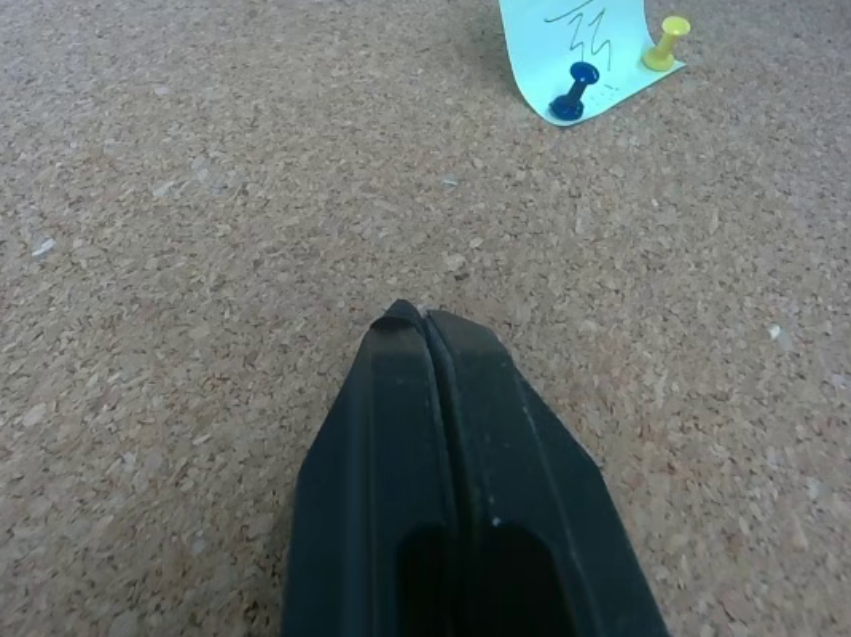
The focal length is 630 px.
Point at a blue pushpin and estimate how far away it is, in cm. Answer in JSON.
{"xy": [572, 93], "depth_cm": 15.0}
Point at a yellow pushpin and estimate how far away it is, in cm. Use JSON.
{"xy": [666, 43], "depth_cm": 16.3}
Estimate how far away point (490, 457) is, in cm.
6.4
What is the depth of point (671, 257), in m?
0.125
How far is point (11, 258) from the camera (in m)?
0.117
